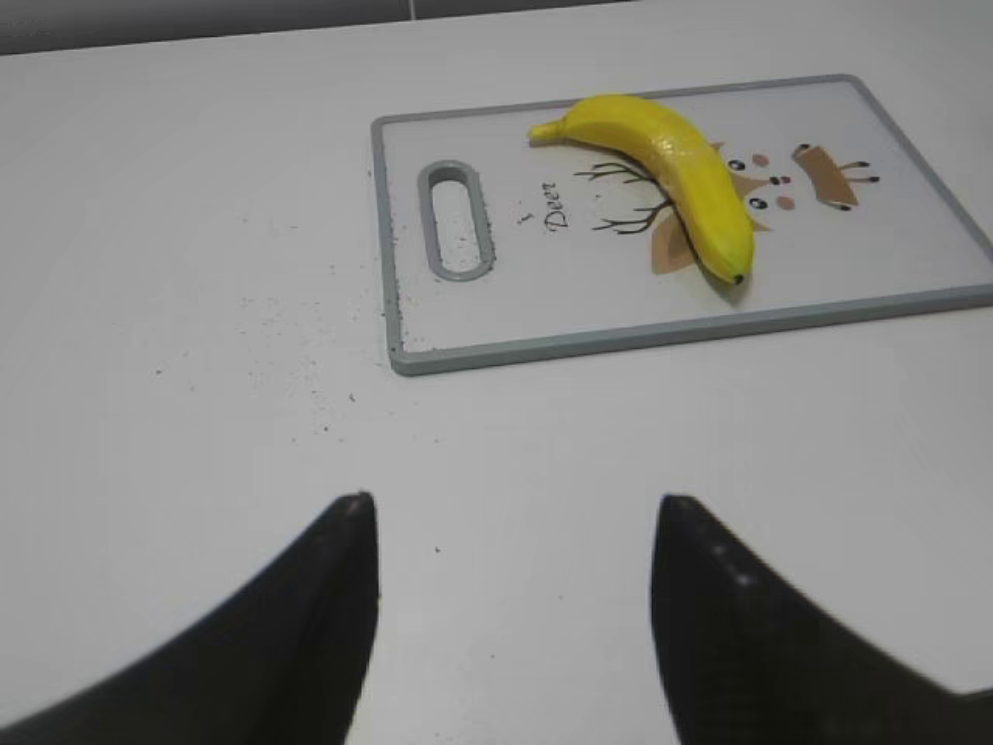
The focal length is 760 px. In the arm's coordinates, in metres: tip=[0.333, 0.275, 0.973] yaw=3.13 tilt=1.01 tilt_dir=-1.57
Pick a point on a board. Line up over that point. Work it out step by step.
Board: pixel (869, 264)
Going straight down, the gripper lands: below the image
Offset right in the image ~ 0.206 m
Offset up in the image ~ 0.263 m
Image right, in the arm's axes = (cos(yaw), sin(yaw)) = (cos(3.13), sin(3.13)) = (-1.000, 0.012)
Image up, in the arm's axes = (-sin(yaw), cos(yaw)) = (-0.012, -1.000)
Move = offset right * image right + offset up * image up = 0.206 * (-1.000, 0.012) + 0.263 * (-0.012, -1.000) = (-0.209, -0.261) m
Target = tip + move = (0.333, 0.275) + (-0.209, -0.261) = (0.124, 0.014) m
Length of the move = sqrt((-0.209)**2 + (-0.261)**2) = 0.334 m
Already lined up (within 0.02 m)? 0.334 >= 0.02, so no
